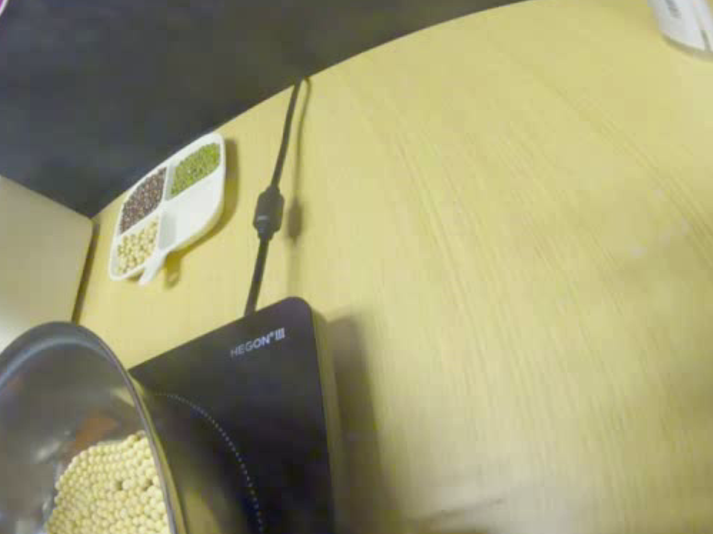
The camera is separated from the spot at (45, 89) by 383 millimetres.
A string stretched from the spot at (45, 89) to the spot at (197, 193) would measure 237 millimetres.
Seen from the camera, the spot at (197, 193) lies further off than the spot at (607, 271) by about 196 millimetres.
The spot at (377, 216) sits 305 millimetres from the camera.
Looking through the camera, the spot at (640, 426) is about 163 millimetres away.
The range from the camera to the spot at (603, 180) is 240 millimetres.
